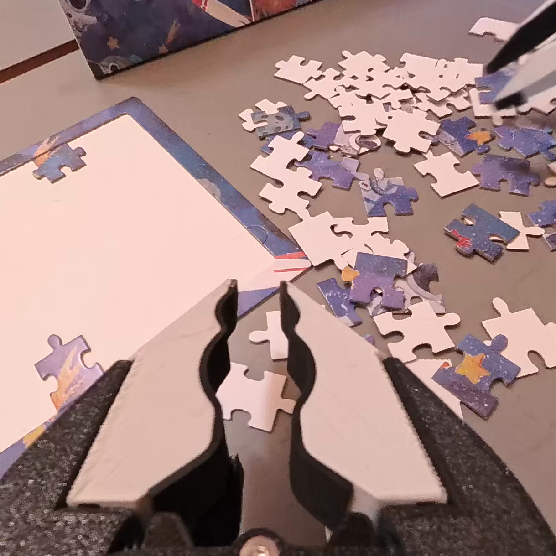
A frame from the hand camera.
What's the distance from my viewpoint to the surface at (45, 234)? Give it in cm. 23.1 cm.
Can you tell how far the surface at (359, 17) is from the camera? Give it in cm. 36.1 cm.
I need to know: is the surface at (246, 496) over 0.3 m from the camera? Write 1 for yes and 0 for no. 0
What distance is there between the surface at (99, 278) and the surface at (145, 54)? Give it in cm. 22.3 cm.
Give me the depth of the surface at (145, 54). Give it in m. 0.332 m.
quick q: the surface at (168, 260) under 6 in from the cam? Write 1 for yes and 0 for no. 0
